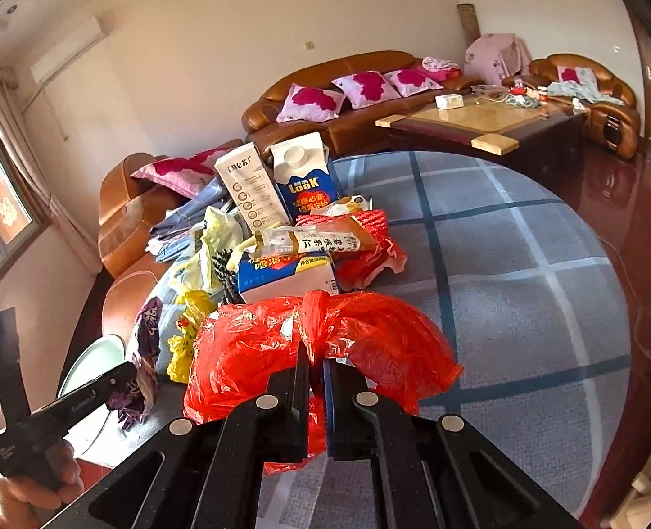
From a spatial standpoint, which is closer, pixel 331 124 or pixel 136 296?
pixel 136 296

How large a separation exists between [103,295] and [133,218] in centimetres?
145.4

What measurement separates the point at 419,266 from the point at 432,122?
118.5 cm

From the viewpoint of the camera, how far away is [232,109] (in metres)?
2.25

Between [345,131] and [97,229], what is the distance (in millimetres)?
2514

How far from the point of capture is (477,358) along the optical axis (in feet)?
0.56

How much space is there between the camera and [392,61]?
220.1cm

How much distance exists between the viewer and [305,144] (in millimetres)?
338

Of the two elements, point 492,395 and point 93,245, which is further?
point 93,245

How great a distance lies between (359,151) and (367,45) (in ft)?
5.34

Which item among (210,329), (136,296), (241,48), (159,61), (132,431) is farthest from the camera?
(241,48)

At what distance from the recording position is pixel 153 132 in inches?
79.51

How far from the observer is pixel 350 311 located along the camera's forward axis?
11.8 centimetres

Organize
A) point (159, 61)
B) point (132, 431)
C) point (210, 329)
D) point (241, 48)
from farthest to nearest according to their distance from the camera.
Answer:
point (241, 48) > point (159, 61) > point (132, 431) > point (210, 329)

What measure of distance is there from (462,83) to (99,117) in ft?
11.15

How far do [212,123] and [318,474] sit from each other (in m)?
2.77

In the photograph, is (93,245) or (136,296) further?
(93,245)

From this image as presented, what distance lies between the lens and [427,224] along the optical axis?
11.78 inches

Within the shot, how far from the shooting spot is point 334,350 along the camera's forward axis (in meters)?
0.11

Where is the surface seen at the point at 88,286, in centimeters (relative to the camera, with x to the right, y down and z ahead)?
(-218.5, 17.4, 186.9)

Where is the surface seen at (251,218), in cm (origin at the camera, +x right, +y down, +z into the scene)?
(-9.5, -6.0, 34.8)

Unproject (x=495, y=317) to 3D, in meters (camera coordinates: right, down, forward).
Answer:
(0.135, 0.040, 0.187)

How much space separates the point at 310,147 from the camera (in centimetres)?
33.8
